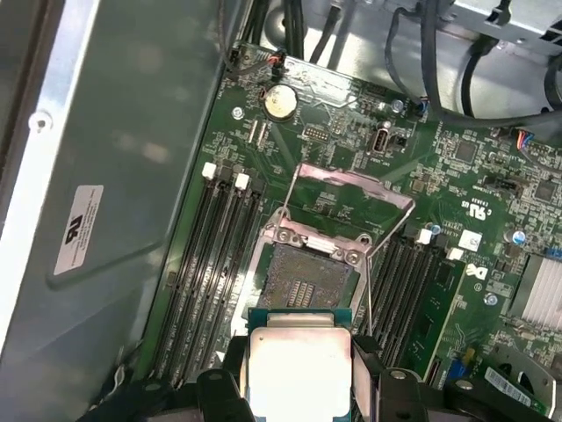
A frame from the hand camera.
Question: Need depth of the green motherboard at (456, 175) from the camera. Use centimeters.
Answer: 22.4cm

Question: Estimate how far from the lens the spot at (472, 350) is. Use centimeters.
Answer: 22.3cm

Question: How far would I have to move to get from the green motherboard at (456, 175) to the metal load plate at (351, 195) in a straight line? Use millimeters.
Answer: 69mm

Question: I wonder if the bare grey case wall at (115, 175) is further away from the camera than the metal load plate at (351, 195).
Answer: no

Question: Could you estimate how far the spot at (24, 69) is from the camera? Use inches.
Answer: 2.9in

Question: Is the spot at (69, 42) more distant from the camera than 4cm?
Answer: yes

